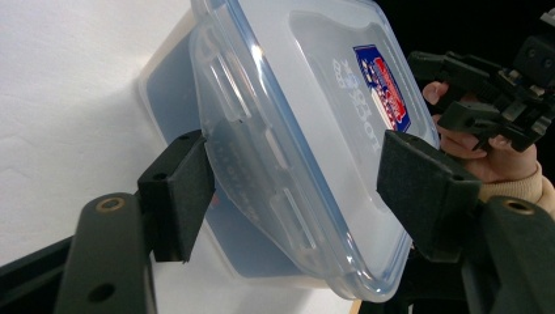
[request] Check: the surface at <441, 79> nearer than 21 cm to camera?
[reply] no
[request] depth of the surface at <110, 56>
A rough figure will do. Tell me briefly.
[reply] Approximately 12 cm.
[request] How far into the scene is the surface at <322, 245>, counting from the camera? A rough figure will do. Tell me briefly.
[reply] Approximately 9 cm.
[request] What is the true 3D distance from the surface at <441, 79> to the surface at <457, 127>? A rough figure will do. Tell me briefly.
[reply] Roughly 9 cm in a straight line.
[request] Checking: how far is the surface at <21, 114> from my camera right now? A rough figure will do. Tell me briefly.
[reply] Approximately 9 cm.
